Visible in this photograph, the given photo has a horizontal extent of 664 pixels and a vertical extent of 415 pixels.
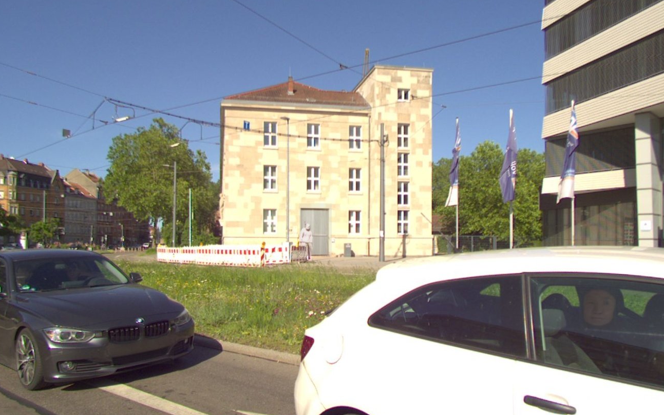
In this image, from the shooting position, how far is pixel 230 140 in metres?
41.5

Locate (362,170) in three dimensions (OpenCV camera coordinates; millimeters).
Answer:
(2503, -3021, 43788)

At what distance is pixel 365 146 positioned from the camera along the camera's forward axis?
43966mm

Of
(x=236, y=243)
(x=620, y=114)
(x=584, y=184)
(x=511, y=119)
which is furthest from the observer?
(x=236, y=243)

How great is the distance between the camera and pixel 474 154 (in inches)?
2794

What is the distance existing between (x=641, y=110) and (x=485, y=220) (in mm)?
37283

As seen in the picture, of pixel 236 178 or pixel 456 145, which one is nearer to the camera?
pixel 456 145

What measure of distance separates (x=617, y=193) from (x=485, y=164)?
36.0 meters

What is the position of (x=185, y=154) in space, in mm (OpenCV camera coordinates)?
(-18637, -6484, 64368)

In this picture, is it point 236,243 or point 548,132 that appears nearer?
point 548,132

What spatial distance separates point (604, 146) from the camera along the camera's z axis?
1296 inches

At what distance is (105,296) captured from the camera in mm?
5421

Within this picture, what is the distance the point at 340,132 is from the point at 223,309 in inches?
1408

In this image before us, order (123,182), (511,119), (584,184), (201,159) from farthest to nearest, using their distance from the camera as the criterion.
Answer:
(201,159) → (123,182) → (584,184) → (511,119)

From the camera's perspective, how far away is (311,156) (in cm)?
4289

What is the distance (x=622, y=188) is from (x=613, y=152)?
2.16 meters

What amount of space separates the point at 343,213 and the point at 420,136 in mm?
8970

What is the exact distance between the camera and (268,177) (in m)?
42.2

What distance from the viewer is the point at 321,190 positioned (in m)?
42.9

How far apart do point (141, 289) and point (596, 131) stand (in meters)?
33.6

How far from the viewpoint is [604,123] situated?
31.9 metres

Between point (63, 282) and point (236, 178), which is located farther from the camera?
point (236, 178)

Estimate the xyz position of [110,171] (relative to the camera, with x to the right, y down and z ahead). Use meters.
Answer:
(-27.95, -4.35, 63.39)
